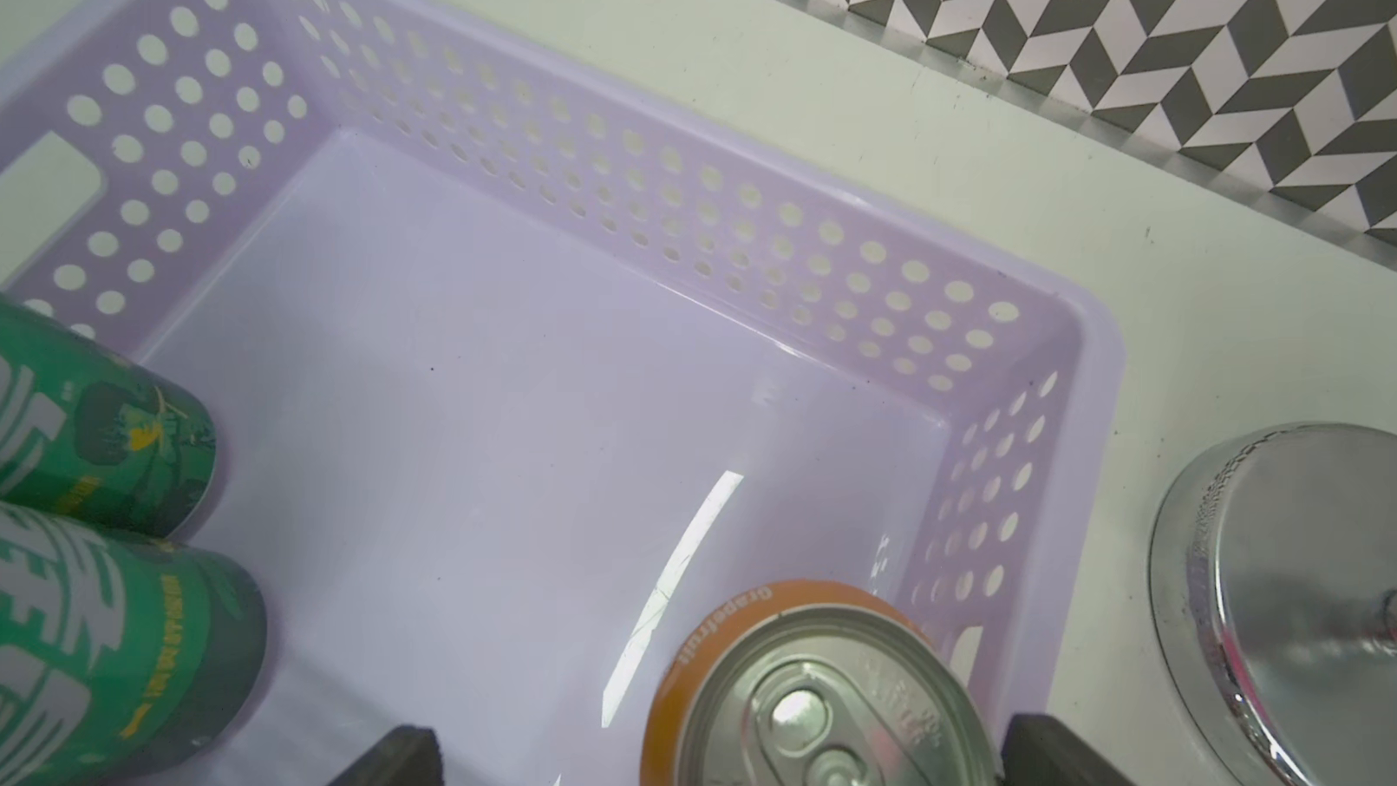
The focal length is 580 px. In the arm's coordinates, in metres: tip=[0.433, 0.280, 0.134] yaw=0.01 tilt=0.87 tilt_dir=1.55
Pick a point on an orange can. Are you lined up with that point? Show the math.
Orange can: at (834, 767)
Where the gripper would land if lowered vertically: (703, 740)
Error right in the picture ≈ 0.021 m
Error up in the picture ≈ -0.004 m
Picture right, in the arm's axes = (cos(yaw), sin(yaw)) = (cos(0.01), sin(0.01)) = (1.000, 0.010)
Picture up, in the arm's axes = (-sin(yaw), cos(yaw)) = (-0.010, 1.000)
Move = error right * picture right + error up * picture up = 0.021 * (1.000, 0.010) + (-0.004) * (-0.010, 1.000) = (0.021, -0.004) m
Goal = tip + move = (0.433, 0.280) + (0.021, -0.004) = (0.454, 0.276) m
Length of the move = sqrt(0.021^2 + (-0.004)^2) = 0.021 m
Lined up (within 0.02 m)? 0.021 >= 0.02, so no
